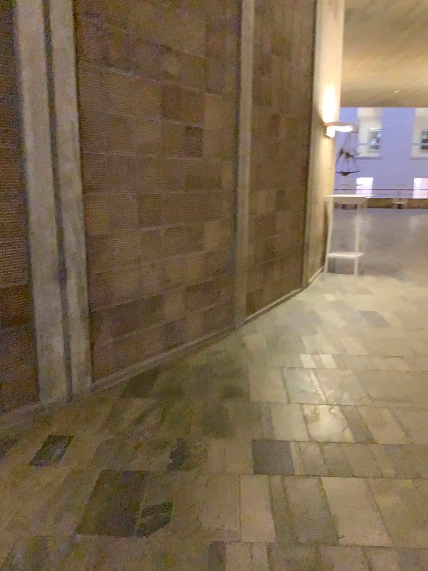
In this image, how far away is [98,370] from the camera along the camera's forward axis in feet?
10.6

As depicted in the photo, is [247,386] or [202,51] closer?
[247,386]

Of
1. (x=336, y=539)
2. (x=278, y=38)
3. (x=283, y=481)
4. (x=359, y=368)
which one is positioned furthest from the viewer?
(x=278, y=38)

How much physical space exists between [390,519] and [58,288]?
7.04 ft

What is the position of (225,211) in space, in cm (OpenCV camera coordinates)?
(11, -60, 423)

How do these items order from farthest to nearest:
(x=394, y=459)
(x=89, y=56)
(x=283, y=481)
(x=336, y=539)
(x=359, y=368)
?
(x=359, y=368) > (x=89, y=56) > (x=394, y=459) > (x=283, y=481) > (x=336, y=539)

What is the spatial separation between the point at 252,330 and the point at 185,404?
1570 millimetres

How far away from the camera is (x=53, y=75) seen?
2670 millimetres

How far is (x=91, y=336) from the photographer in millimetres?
3160

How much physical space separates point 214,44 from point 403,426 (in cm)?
315

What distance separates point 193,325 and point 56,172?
1.82m

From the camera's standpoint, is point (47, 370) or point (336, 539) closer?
point (336, 539)

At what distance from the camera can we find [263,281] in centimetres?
499

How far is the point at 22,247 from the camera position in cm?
270

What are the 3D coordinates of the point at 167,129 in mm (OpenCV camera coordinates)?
(-336, -1097, 3475)

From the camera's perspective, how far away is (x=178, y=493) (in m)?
2.20

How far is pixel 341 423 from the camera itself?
2.81m

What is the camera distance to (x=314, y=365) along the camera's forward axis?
3.70 meters

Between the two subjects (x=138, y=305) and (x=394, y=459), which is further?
(x=138, y=305)

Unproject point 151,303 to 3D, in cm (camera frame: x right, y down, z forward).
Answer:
(-47, 18, 359)

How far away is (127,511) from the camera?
2070 millimetres

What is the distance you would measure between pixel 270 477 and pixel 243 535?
43cm

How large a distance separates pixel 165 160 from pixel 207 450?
81.0 inches
